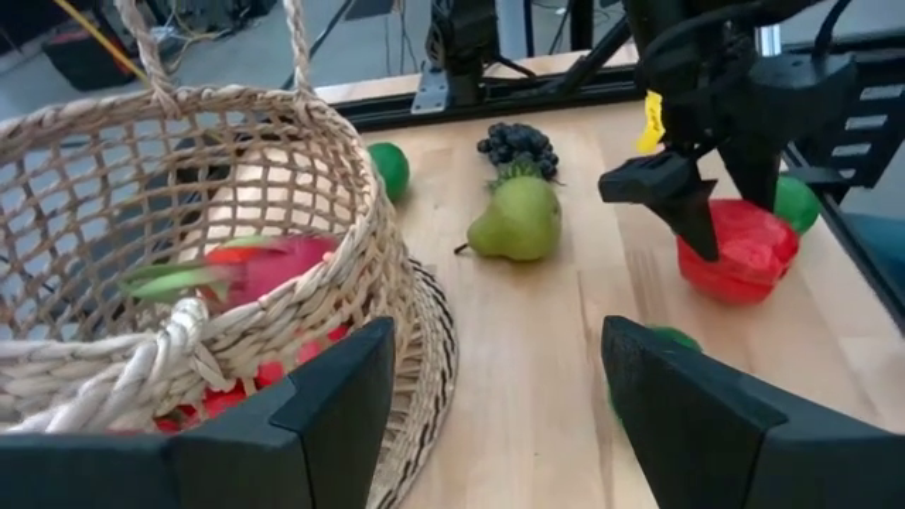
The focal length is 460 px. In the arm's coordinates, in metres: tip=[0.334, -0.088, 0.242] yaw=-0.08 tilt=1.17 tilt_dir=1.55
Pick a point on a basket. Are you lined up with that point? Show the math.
Basket: pixel (127, 202)
Spot straight below the gripper: below the image
Offset right in the image ≈ -0.322 m
Offset up in the image ≈ 0.263 m
Image right, in the arm's axes = (cos(yaw), sin(yaw)) = (cos(-0.08), sin(-0.08)) = (0.997, -0.080)
Image up, in the arm's axes = (-sin(yaw), cos(yaw)) = (0.080, 0.997)
Move = offset right × image right + offset up × image up = -0.322 × (0.997, -0.080) + 0.263 × (0.080, 0.997) = (-0.300, 0.288) m
Goal = tip + move = (0.334, -0.088) + (-0.300, 0.288) = (0.034, 0.200) m
Distance to move = √((-0.300)² + 0.288²) = 0.416 m
Lined up (within 0.02 m)? 0.416 ≥ 0.02, so no
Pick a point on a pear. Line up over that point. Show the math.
Pear: pixel (514, 232)
Spot straight below the gripper: below the image
Offset right in the image ≈ 0.018 m
Offset up in the image ≈ 0.257 m
Image right, in the arm's axes = (cos(yaw), sin(yaw)) = (cos(-0.08), sin(-0.08)) = (0.997, -0.080)
Image up, in the arm's axes = (-sin(yaw), cos(yaw)) = (0.080, 0.997)
Move = offset right × image right + offset up × image up = 0.018 × (0.997, -0.080) + 0.257 × (0.080, 0.997) = (0.039, 0.255) m
Goal = tip + move = (0.334, -0.088) + (0.039, 0.255) = (0.373, 0.167) m
Distance to move = √(0.039² + 0.255²) = 0.258 m
Already lined up (within 0.02 m)? 0.258 ≥ 0.02, so no
